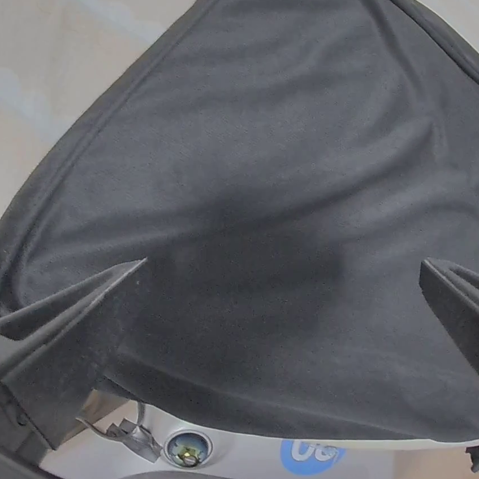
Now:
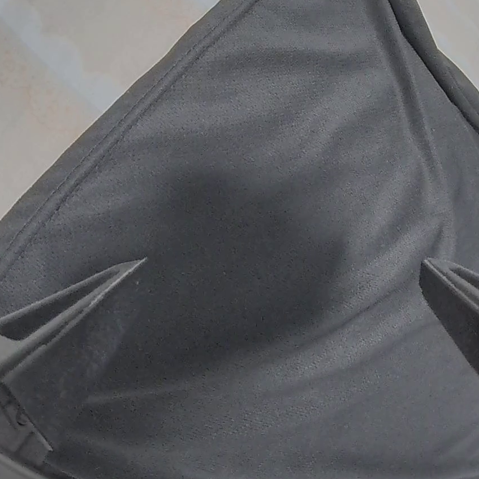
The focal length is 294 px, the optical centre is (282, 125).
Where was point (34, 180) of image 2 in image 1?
[104, 90]
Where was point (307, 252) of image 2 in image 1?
[314, 133]
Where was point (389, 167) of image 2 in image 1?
[374, 76]
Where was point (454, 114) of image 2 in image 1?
[430, 40]
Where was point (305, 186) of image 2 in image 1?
[305, 86]
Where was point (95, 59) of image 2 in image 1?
[141, 12]
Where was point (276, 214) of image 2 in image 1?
[285, 104]
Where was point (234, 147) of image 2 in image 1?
[248, 60]
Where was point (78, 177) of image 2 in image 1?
[138, 83]
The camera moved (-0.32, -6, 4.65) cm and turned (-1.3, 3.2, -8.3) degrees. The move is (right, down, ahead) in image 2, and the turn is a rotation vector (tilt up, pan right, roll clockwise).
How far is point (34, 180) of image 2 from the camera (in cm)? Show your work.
Same point in image 1: (104, 90)
Lens distortion: too large to triangulate
Depth ≈ 9.6 cm
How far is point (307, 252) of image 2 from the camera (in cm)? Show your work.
Same point in image 1: (314, 133)
Lens distortion: too large to triangulate
Depth ≈ 13.8 cm
